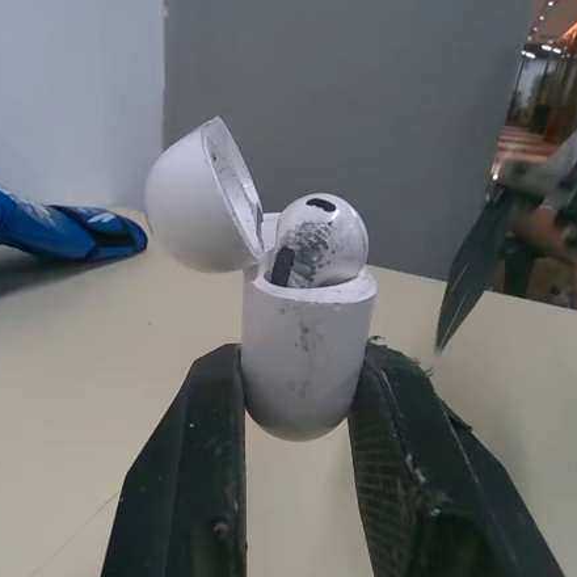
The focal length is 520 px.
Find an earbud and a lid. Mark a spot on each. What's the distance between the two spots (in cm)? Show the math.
Earbud: pixel (321, 249), depth ≈ 7.5 cm
Lid: pixel (202, 197), depth ≈ 7.2 cm
Gap across the image ≈ 1.8 cm
Depth gap = 7.5 - 7.2 = 0.3 cm
Total distance = sqrt(gap across the image^2 + depth gap^2) = sqrt(1.8^2 + 0.3^2) = 1.8 cm
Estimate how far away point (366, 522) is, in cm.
7.6
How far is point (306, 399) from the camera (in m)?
0.079
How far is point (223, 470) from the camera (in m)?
0.063
